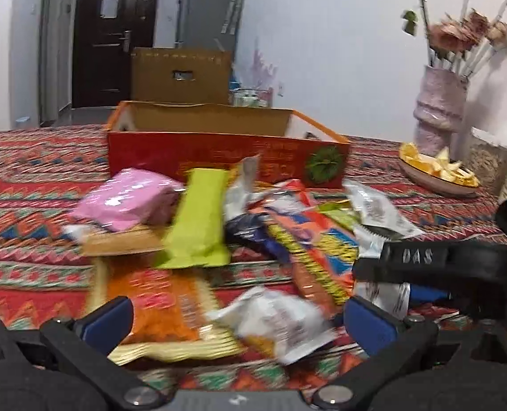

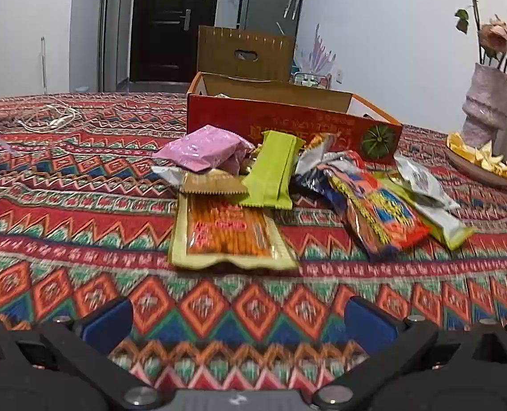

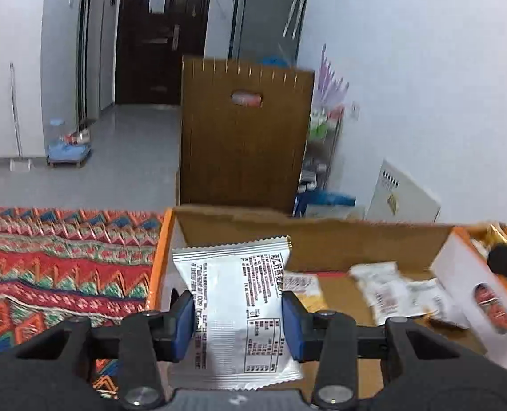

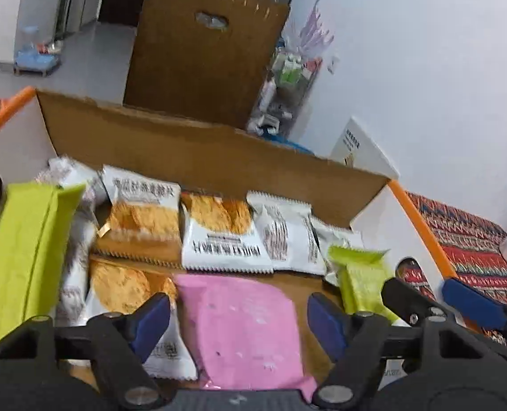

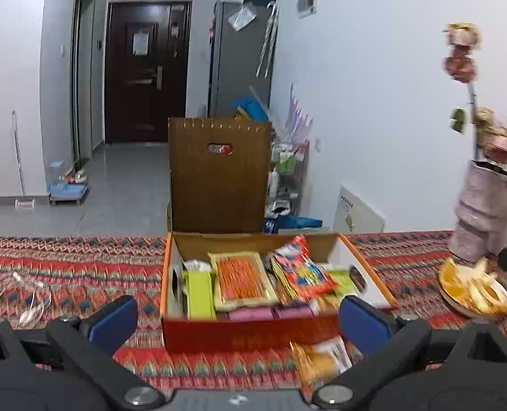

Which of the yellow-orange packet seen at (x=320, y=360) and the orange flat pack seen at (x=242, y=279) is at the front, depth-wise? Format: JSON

{"value": "yellow-orange packet"}

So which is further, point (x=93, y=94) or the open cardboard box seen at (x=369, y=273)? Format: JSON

{"value": "point (x=93, y=94)"}

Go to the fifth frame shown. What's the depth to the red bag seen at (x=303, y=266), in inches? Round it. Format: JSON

{"value_in": 21}

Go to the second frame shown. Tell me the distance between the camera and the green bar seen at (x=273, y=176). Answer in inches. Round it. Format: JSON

{"value_in": 13}

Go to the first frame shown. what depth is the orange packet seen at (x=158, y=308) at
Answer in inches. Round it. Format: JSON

{"value_in": 8}

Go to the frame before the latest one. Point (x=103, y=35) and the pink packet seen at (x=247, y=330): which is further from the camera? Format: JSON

{"value": "point (x=103, y=35)"}

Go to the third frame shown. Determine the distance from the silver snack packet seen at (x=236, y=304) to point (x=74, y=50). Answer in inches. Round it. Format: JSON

{"value_in": 126}

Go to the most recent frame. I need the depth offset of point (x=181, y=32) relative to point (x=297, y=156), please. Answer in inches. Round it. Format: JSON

{"value_in": 75}

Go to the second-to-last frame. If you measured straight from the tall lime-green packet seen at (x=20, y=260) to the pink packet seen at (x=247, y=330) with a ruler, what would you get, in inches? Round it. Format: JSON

{"value_in": 5}

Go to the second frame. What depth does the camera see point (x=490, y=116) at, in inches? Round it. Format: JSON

{"value_in": 26}

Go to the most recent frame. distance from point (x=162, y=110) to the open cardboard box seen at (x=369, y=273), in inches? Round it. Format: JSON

{"value_in": 174}

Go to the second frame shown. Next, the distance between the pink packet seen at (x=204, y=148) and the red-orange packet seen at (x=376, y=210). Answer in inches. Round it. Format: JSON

{"value_in": 7}

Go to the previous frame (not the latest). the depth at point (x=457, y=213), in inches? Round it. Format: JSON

{"value_in": 20}

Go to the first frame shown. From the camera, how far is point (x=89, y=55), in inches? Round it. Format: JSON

{"value_in": 151}

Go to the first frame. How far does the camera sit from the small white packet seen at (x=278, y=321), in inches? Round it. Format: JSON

{"value_in": 7}

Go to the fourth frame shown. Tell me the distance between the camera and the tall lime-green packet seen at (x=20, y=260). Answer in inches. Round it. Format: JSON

{"value_in": 5}

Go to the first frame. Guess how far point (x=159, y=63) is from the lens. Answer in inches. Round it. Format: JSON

{"value_in": 45}

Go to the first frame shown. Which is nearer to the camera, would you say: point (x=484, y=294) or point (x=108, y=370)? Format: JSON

{"value": "point (x=108, y=370)"}

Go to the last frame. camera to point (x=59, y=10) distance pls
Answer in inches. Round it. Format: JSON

{"value_in": 85}

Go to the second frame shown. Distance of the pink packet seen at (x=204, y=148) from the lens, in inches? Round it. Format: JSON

{"value_in": 14}

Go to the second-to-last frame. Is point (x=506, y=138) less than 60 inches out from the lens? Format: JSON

{"value": true}

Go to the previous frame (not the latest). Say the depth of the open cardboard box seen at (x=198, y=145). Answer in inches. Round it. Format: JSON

{"value_in": 10}

